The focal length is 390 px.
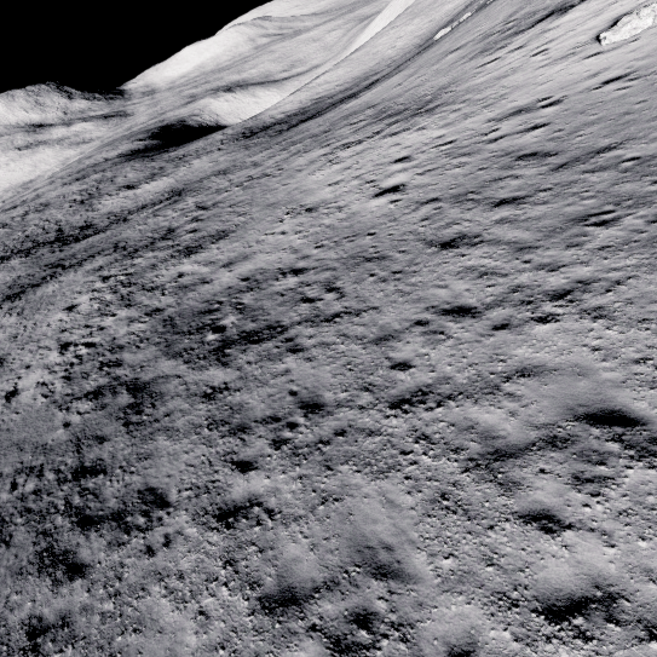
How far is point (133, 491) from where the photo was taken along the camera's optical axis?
30.9 ft

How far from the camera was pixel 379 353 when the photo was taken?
9.37 meters

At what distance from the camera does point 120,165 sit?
262ft

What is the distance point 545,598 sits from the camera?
472 cm

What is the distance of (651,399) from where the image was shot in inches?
230

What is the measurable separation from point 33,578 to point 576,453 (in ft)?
36.8

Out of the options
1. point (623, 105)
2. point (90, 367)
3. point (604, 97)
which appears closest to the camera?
point (623, 105)

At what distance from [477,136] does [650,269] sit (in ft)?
36.1

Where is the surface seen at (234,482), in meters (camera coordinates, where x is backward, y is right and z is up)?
(-8.31, -2.01, -3.30)

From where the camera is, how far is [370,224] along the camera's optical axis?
49.1ft

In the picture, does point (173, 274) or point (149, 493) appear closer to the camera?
point (149, 493)

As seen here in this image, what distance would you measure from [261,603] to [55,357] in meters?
17.1

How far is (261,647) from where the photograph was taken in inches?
224

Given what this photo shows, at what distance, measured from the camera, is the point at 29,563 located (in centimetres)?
899

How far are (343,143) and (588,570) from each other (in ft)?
86.0

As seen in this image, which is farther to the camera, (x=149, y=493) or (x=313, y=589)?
(x=149, y=493)

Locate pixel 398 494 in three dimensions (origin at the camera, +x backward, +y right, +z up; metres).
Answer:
(-6.56, 1.21, -2.84)

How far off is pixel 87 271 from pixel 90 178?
6206 centimetres

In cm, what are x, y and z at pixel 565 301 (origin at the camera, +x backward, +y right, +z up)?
(-795, 496, 56)

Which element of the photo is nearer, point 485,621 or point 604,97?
point 485,621

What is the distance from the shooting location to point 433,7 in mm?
62568

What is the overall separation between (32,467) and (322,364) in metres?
9.70

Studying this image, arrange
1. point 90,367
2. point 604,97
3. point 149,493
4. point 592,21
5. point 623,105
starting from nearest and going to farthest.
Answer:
point 149,493
point 623,105
point 604,97
point 90,367
point 592,21
